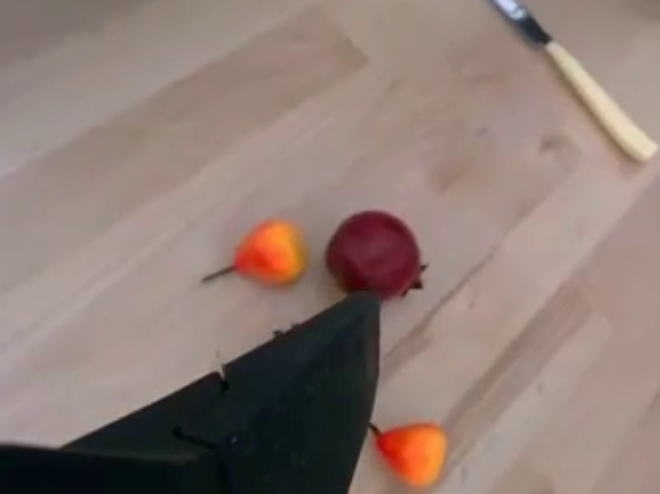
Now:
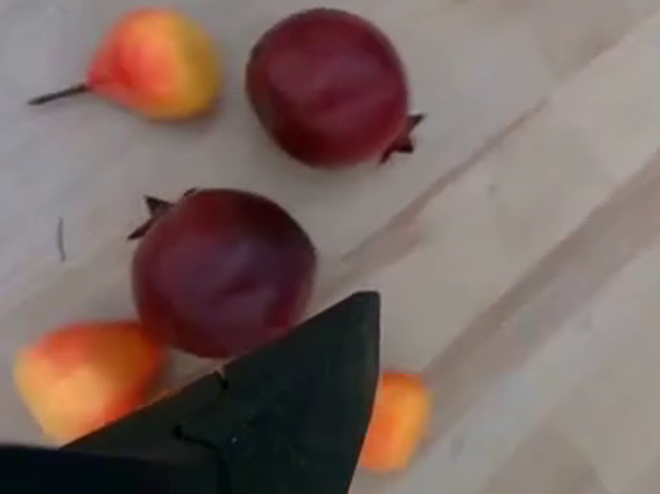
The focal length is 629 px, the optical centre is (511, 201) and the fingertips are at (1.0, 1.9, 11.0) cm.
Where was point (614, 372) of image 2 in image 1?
[561, 421]
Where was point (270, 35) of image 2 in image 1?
[340, 229]
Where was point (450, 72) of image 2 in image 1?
[438, 236]
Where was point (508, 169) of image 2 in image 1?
[479, 292]
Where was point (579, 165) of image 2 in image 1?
[523, 285]
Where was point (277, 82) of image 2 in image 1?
[347, 255]
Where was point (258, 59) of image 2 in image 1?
[334, 243]
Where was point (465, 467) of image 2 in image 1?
[471, 488]
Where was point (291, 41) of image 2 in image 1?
[352, 231]
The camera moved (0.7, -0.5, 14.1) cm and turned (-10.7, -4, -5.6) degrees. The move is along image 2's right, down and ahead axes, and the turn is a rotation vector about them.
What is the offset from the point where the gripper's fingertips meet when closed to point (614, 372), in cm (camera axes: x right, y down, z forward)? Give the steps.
Same point in image 1: (561, 421)
Lens distortion: small
Corrected for the turn = (561, 421) rotated by (10.7, 4, 5.6) degrees = (587, 303)
Shift in y = 303 - 372 = -69 px
Pixels from centre = 303 - 201 = 102 px
Depth = (focal length * move down - pixels from centre * move ahead) / shift = (629 * (-0.5) - 102 * 14.1) / (-69) = (-314.5 - 1438.2) / (-69) = -1752.7 / (-69) = 25.4 cm
Right of the camera = (x - centre x) * depth / focal length = (614 - 511) * 25.4 / 629 = 4.2 cm
Down from the camera = (y - centre y) * depth / focal length = (372 - 201) * 25.4 / 629 = 6.9 cm
Offset = (right, down, depth) - fingertips = (4.2, 6.9, 25.4) - (1.0, 1.9, 11.0) = (3.2, 5.0, 14.4) cm
Between the fingers? no
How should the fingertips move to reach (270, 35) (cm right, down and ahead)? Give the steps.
Same point in image 1: (340, 229)
Lens distortion: small
Corrected for the turn = (340, 229) rotated by (10.7, 4, 5.6) degrees = (389, 97)
Shift in x = 389 - 270 = 119 px
Pixels from centre = 389 - 511 = -122 px
Depth = (focal length * move right - pixels from centre * move ahead) / shift = (629 * 0.7 - (-122) * 14.1) / 119 = (440.3 - (-1720.2)) / 119 = 2160.5 / 119 = 18.2 cm
Right of the camera = (x - centre x) * depth / focal length = (270 - 511) * 18.2 / 629 = -7.0 cm
Down from the camera = (y - centre y) * depth / focal length = (35 - 201) * 18.2 / 629 = -4.8 cm
Offset = (right, down, depth) - fingertips = (-7.0, -4.8, 18.2) - (1.0, 1.9, 11.0) = (-8.0, -6.7, 7.2) cm
Between the fingers? no
